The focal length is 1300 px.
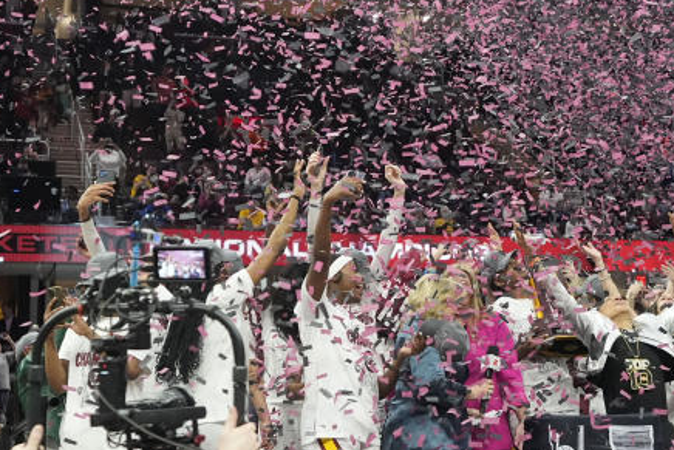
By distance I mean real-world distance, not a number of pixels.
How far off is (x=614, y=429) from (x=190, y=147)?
41.7 ft

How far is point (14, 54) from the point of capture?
18.7m

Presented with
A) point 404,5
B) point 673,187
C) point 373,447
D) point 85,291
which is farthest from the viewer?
point 404,5

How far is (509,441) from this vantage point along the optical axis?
621cm

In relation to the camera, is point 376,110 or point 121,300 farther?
point 376,110

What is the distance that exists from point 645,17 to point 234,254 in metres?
12.7

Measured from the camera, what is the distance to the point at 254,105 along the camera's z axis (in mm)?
18735

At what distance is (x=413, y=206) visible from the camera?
53.7 ft

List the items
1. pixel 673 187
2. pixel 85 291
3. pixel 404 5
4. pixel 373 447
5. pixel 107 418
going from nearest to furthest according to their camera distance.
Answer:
pixel 107 418 < pixel 85 291 < pixel 373 447 < pixel 673 187 < pixel 404 5

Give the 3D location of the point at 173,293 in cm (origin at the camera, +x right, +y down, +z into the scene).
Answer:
(-53, 22, 432)

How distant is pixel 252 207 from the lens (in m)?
15.4

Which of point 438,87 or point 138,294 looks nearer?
point 138,294

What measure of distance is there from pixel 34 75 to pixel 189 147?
2499 mm

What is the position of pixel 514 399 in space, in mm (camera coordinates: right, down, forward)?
(854, 842, 6272)

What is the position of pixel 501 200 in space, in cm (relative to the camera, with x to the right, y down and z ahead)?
(180, -27, 1417)

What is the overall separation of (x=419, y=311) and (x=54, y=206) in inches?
475

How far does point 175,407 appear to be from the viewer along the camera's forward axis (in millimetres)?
3508

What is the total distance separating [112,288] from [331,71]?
14744 millimetres

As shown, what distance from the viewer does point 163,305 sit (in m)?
3.76

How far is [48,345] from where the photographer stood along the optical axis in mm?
5730

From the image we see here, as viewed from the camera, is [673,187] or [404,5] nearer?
[673,187]

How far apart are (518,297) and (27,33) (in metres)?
13.7

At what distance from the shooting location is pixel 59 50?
1897 centimetres
